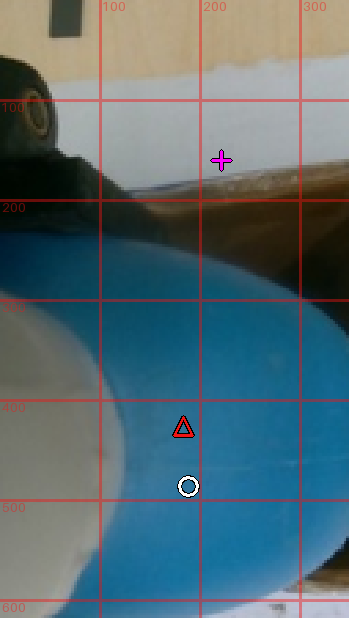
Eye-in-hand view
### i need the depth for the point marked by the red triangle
7.1 centimeters.

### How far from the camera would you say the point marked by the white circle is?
7.1 centimeters from the camera.

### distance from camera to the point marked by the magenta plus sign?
It's about 28.9 centimeters away.

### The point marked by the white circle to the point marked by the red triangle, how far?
Best guess: 0.9 centimeters.

